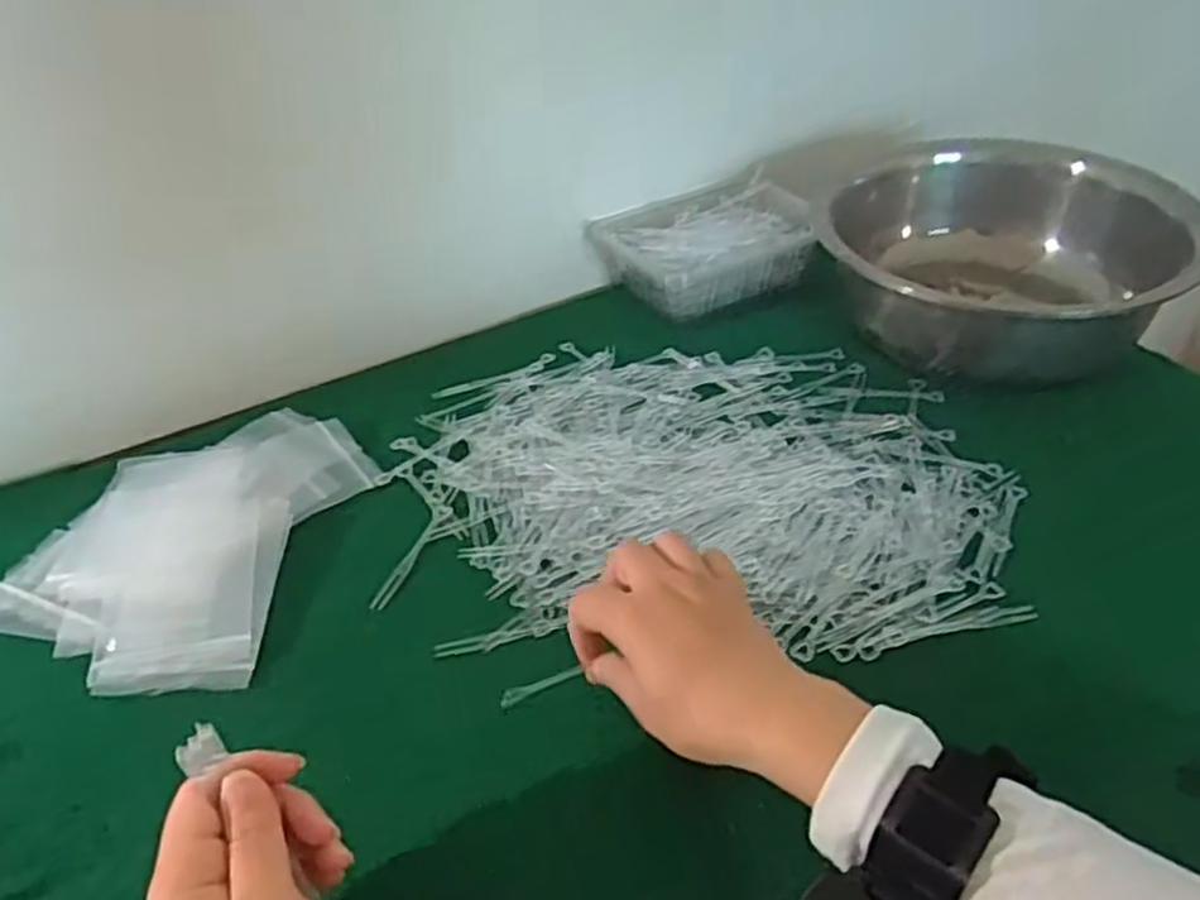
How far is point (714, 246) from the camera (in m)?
0.735
